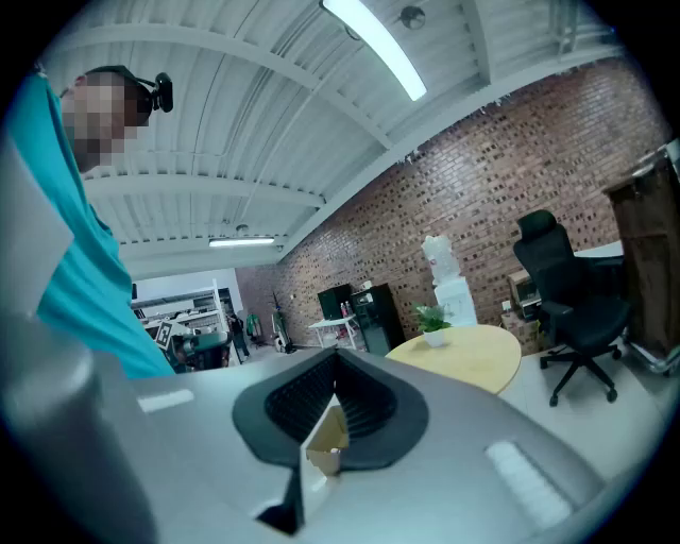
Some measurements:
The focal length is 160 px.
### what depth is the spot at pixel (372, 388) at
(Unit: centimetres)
approximately 7.1cm

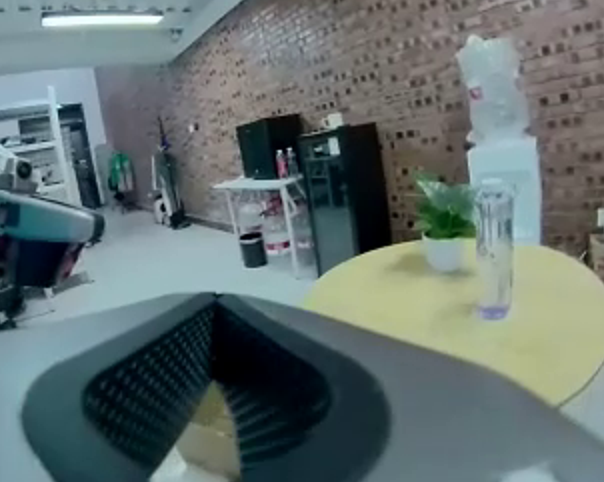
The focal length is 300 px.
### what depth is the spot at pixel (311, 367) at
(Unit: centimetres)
approximately 8.1cm

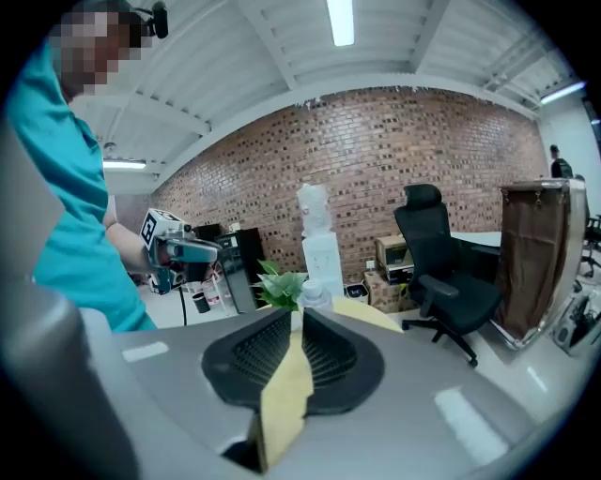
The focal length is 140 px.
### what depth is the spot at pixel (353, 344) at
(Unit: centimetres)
approximately 5.7cm

